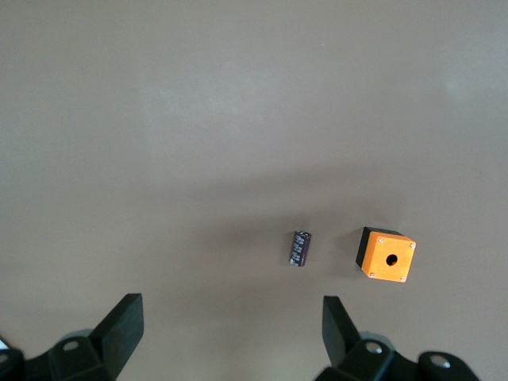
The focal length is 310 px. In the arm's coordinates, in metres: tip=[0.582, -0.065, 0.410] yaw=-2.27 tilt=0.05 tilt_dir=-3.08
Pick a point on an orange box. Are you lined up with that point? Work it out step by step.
Orange box: at (385, 250)
Going straight down, the gripper lands at: (240, 191)
Offset right in the picture ≈ 0.252 m
Offset up in the picture ≈ -0.101 m
Picture right, in the arm's axes = (cos(yaw), sin(yaw)) = (cos(-2.27), sin(-2.27)) = (-0.644, -0.765)
Picture up, in the arm's axes = (-sin(yaw), cos(yaw)) = (0.765, -0.644)
Move = offset right * picture right + offset up * picture up = 0.252 * (-0.644, -0.765) + (-0.101) * (0.765, -0.644) = (-0.240, -0.128) m
Goal = tip + move = (0.582, -0.065) + (-0.240, -0.128) = (0.342, -0.193) m
Distance to move = sqrt((-0.240)^2 + (-0.128)^2) = 0.272 m
Lined up (within 0.02 m)? 0.272 >= 0.02, so no
